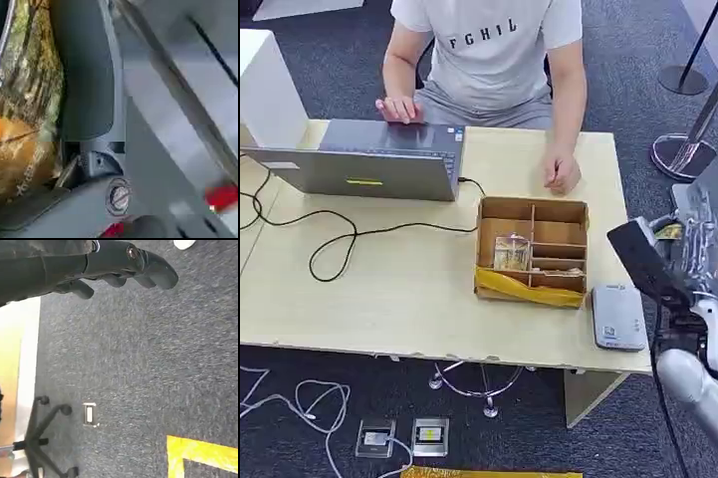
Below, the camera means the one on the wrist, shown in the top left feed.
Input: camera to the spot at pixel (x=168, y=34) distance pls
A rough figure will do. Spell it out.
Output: Two hundred thirty-four centimetres
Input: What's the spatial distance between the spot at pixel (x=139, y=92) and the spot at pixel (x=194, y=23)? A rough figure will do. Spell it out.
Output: Forty-seven centimetres
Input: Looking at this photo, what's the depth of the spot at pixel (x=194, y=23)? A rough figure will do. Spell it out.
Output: Two hundred thirty-eight centimetres
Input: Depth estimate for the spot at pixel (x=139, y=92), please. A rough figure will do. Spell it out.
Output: Two hundred sixty-three centimetres
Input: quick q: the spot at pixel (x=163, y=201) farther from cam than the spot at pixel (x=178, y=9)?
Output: No
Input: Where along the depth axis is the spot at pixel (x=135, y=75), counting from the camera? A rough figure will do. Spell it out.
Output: Two hundred forty-five centimetres
